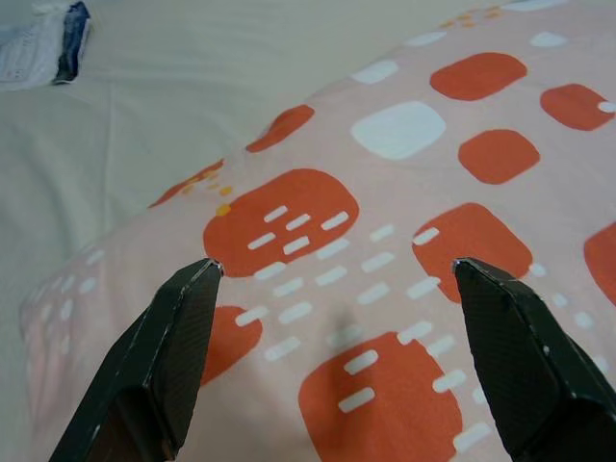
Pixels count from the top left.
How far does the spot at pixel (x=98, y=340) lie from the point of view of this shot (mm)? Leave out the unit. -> 225
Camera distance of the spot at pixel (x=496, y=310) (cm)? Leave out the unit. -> 8.6
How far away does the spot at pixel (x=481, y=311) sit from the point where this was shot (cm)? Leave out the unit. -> 9.3
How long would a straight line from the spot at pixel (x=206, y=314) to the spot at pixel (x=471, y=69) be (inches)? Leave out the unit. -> 10.6
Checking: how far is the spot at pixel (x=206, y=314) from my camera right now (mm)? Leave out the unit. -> 100
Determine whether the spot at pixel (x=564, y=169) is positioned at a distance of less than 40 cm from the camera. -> Yes.
